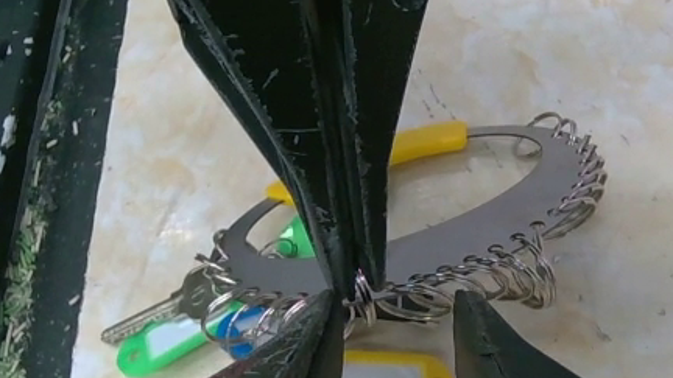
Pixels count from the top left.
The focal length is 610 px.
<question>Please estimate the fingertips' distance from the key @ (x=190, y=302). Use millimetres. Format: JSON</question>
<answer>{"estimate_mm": 101}</answer>
